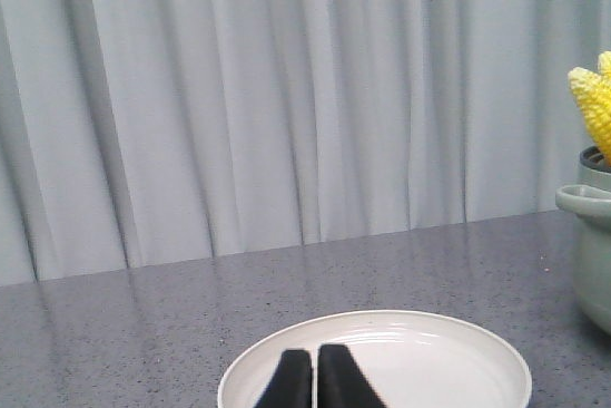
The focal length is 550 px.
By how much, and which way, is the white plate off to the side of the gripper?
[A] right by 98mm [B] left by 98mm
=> A
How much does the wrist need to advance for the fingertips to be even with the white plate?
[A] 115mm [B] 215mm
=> B
